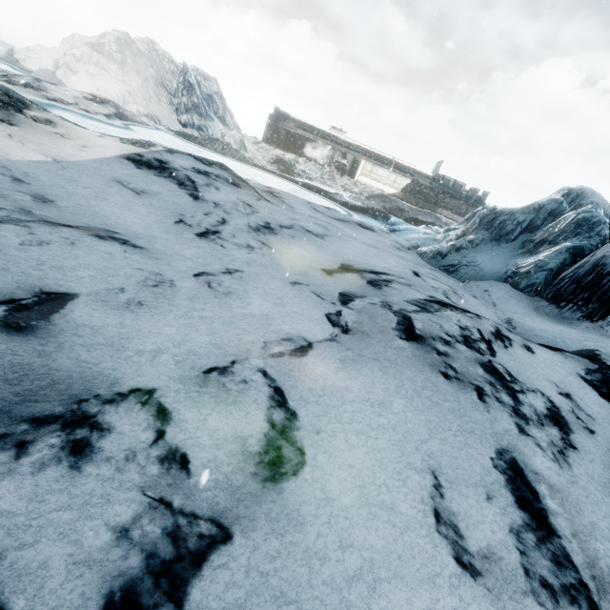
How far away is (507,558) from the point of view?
234cm

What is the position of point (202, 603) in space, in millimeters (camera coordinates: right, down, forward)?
(-494, 1442, 1472)

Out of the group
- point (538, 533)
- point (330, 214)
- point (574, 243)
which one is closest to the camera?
point (538, 533)

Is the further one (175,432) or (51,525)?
(175,432)

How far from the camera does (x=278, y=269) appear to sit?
594 centimetres

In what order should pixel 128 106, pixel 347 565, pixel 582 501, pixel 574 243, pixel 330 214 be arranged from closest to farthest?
pixel 347 565 < pixel 582 501 < pixel 574 243 < pixel 330 214 < pixel 128 106

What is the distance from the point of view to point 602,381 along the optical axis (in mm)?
5891

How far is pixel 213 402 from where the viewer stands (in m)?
2.50

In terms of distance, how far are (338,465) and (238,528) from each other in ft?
3.24

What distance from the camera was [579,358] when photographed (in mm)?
6742

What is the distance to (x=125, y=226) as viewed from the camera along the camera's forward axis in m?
5.38

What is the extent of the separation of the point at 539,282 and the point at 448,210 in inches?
1446

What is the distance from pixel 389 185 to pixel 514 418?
4345cm

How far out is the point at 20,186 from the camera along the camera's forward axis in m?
5.00

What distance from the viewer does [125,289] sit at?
3.45m

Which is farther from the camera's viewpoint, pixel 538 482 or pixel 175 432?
pixel 538 482

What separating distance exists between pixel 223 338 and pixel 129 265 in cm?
175

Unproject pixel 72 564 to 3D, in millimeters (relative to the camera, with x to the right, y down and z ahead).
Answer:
(-1028, 1151, 1352)

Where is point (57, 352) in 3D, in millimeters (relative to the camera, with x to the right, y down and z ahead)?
(-1890, 360, 2330)

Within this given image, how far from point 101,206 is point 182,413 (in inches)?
209

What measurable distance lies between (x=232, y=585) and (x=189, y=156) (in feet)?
38.7

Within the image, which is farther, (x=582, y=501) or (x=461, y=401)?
(x=461, y=401)

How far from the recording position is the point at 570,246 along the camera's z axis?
33.7 feet
